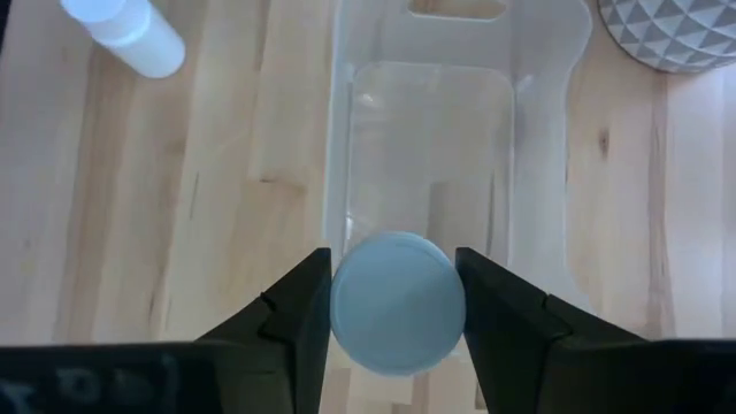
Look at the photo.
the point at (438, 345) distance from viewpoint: 9.2 cm
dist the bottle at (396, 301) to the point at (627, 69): 30.1 cm
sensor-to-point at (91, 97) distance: 26.4 cm
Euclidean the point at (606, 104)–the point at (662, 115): 4.5 cm
